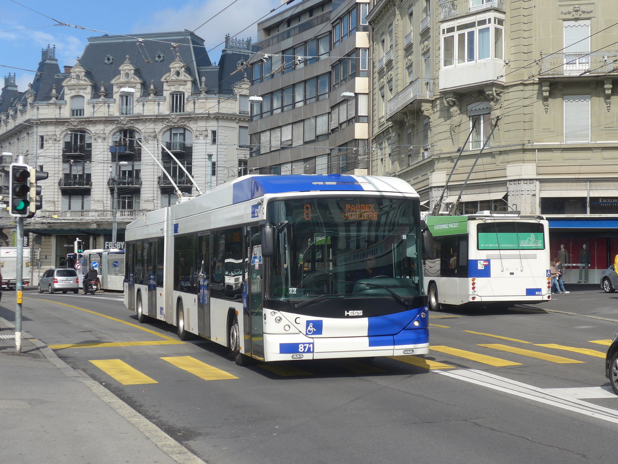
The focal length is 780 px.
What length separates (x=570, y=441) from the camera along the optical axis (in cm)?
700

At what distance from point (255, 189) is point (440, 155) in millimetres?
25930

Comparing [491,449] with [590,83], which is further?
[590,83]

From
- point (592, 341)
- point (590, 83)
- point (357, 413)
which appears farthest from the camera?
point (590, 83)

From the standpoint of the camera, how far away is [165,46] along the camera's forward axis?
70562mm

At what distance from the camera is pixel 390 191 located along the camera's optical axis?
11211 millimetres

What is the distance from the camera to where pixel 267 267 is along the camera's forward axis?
10.6 m

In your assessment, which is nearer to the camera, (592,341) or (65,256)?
(592,341)

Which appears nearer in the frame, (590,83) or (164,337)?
(164,337)

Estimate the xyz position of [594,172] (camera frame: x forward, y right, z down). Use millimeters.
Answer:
(33156, 12068, -2496)

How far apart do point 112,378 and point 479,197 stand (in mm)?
26153

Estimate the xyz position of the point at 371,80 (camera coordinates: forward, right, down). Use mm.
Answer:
(46750, 3704, -9054)

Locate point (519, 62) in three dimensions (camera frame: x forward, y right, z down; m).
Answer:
(33.75, 9.09, -7.29)

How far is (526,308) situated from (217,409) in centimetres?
1938

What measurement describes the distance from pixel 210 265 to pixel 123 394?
170 inches

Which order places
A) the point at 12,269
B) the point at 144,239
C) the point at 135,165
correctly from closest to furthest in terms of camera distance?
the point at 144,239
the point at 12,269
the point at 135,165

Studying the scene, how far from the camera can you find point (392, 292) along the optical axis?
35.6ft

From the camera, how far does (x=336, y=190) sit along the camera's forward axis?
10984mm

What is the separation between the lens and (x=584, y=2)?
109 feet

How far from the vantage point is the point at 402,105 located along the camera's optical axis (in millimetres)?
39281

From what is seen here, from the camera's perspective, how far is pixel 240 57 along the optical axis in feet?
247

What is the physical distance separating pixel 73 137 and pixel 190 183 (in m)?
12.5

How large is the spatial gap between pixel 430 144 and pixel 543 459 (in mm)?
31935
